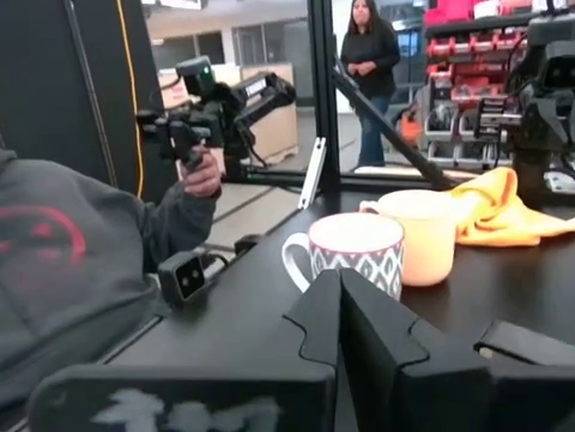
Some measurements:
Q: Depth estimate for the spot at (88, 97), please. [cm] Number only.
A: 224.5
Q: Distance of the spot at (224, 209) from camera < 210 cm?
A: nope
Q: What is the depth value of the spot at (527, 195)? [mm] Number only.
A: 631
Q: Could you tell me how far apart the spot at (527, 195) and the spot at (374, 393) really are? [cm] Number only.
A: 68.2
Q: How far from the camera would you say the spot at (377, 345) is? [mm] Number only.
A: 67
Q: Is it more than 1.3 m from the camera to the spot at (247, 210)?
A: yep
